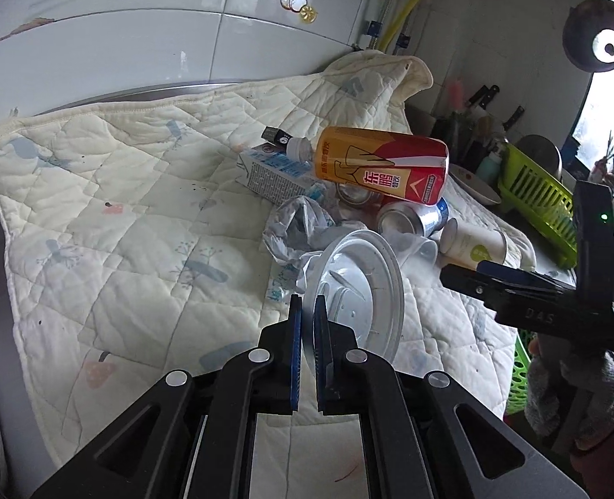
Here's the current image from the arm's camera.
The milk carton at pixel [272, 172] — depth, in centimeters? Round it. 30 cm.
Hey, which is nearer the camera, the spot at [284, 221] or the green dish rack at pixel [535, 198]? The spot at [284, 221].
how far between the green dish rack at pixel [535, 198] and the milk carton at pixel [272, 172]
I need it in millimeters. 706 mm.
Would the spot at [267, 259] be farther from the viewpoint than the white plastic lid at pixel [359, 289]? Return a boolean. True
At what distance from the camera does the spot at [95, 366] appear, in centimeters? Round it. 13 cm.
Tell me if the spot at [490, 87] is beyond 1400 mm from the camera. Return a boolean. False
